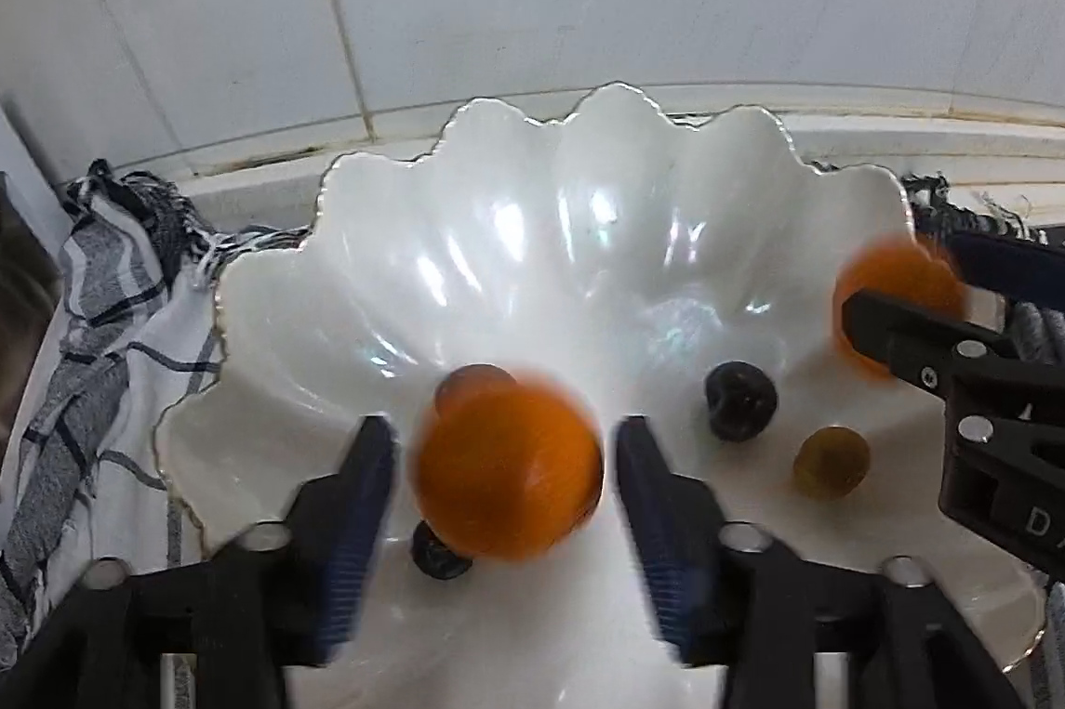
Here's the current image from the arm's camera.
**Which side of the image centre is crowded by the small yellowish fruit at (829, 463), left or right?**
right

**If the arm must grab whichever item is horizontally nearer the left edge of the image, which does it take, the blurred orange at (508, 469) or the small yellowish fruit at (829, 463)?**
the blurred orange

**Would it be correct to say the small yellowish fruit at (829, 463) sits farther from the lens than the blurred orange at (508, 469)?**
yes

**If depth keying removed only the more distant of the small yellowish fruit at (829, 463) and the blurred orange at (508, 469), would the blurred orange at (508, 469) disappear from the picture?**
no

